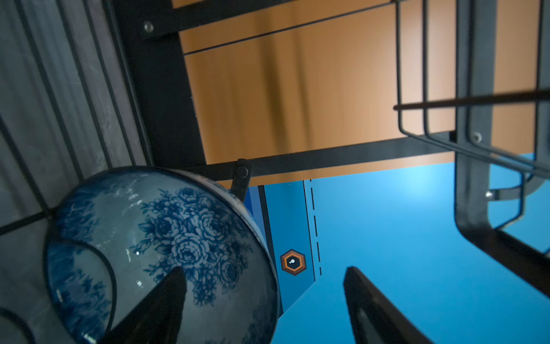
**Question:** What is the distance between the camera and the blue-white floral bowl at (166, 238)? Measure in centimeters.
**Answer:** 13cm

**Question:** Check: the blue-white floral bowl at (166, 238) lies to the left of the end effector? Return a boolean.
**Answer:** True

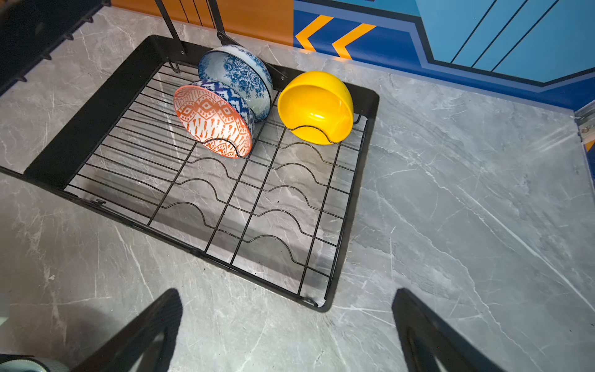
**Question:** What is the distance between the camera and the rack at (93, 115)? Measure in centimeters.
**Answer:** 32cm

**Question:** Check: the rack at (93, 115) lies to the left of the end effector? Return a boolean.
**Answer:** True

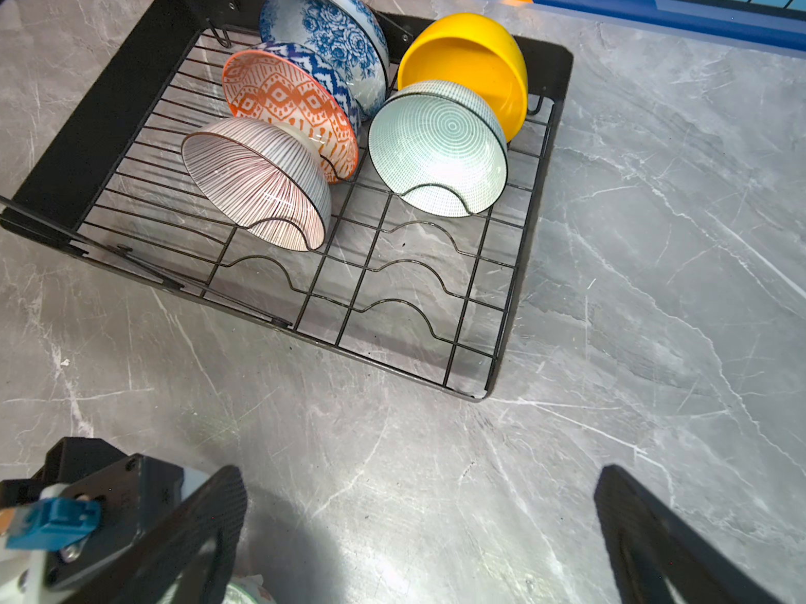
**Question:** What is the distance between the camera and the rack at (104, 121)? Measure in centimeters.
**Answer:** 33cm

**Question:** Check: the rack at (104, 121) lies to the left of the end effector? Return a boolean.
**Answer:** True

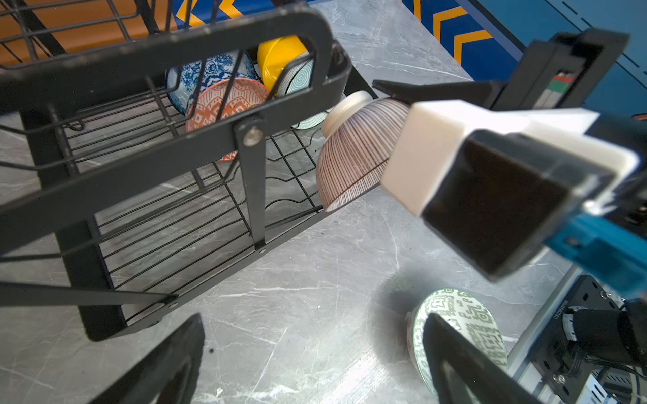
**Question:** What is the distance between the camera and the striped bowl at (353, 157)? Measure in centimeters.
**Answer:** 15cm

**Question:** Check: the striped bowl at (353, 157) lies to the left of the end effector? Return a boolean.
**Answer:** False

